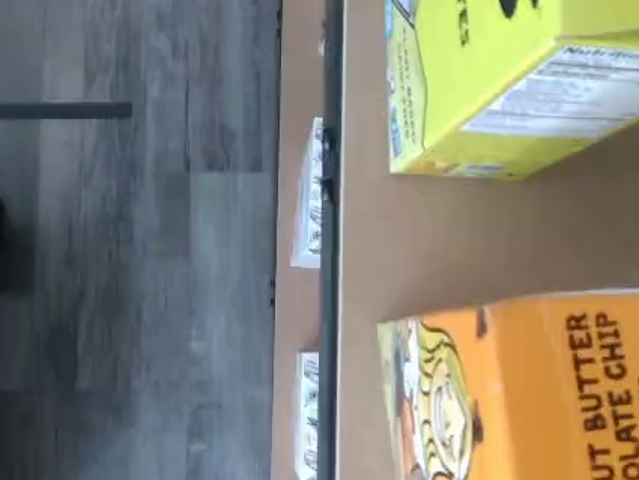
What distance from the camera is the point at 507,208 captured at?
1.085 ft

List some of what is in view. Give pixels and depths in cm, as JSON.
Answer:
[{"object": "grey floor", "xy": [68, 243], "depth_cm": 103.4}, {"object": "green box", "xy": [557, 0], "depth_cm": 18.5}, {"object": "orange box", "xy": [582, 432], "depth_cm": 17.3}]

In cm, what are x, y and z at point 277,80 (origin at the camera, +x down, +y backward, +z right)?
(-19.1, -108.1, -5.0)

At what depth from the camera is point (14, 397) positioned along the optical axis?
1.006 m

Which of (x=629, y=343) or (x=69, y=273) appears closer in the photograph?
(x=629, y=343)

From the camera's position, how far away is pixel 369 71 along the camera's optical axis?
0.332m

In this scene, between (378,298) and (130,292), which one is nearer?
(378,298)

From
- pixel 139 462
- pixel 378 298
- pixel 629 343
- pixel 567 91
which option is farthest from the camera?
pixel 139 462

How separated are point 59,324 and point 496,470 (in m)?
0.905

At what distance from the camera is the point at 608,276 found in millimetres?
332

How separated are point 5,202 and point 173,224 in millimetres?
193

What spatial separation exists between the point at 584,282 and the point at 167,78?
814mm

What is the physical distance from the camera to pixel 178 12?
3.547 ft

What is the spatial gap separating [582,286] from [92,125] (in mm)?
822

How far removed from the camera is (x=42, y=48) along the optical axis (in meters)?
1.061

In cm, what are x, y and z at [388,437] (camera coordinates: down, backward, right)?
(6.8, -31.6, 2.4)

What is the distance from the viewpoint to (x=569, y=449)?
17.3cm

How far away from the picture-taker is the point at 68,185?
1042 mm
